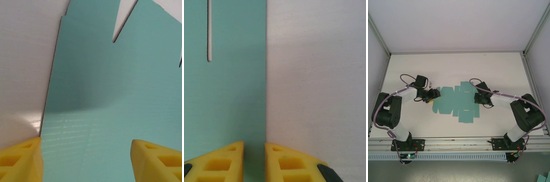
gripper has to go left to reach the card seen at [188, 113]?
yes

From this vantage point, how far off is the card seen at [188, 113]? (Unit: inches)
I'd estimate 3.5 inches.

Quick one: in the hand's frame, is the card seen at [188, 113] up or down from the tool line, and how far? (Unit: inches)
Move 0.8 inches up.

